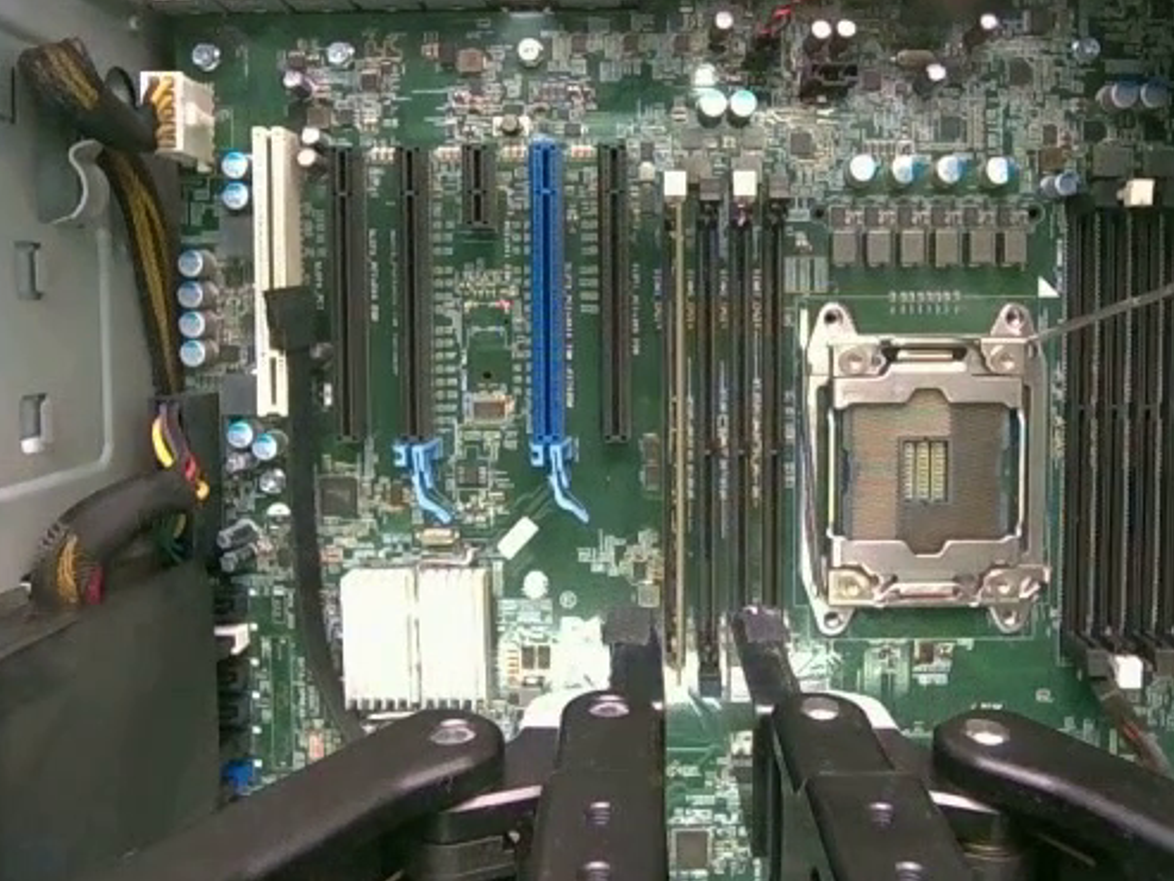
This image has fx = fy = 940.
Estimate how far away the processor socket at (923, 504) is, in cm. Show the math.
Actual size ≈ 8.3 cm
Edge pixels: (923, 336), (923, 605)
Size in pixels = 605 - 336 = 269 px
Depth = focal length * actual size / size in pixels = 940 * 8.3 / 269 = 29.0 cm
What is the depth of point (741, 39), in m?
0.287
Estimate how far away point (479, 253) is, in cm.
29.0
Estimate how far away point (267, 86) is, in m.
0.288
